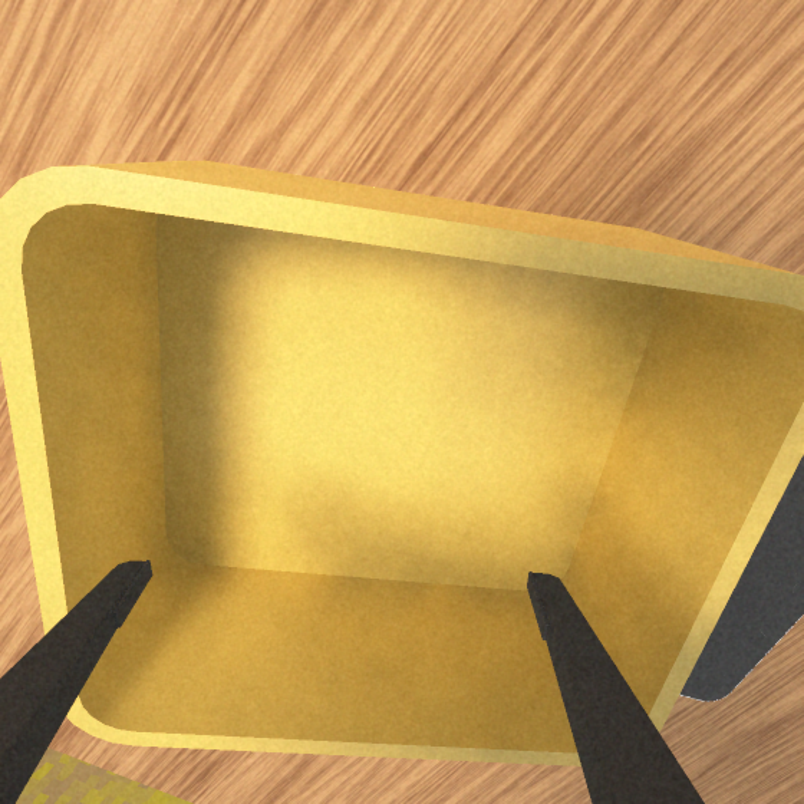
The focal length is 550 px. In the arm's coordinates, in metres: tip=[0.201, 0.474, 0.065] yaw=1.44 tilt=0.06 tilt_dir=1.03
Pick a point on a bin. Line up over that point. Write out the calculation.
Bin: at (381, 451)
Where the gripper would land: (351, 424)
Offset right in the image ≈ 0.009 m
Offset up in the image ≈ -0.011 m
Image right, in the arm's axes = (cos(yaw), sin(yaw)) = (cos(1.44), sin(1.44)) = (0.130, 0.991)
Image up, in the arm's axes = (-sin(yaw), cos(yaw)) = (-0.991, 0.130)
Move = offset right * image right + offset up * image up = 0.009 * (0.130, 0.991) + (-0.011) * (-0.991, 0.130) = (0.012, 0.007) m
Target = tip + move = (0.201, 0.474) + (0.012, 0.007) = (0.213, 0.481) m
Length of the move = sqrt(0.012^2 + 0.007^2) = 0.014 m
Lined up before moving (within 0.02 m)? 0.014 < 0.02, so yes
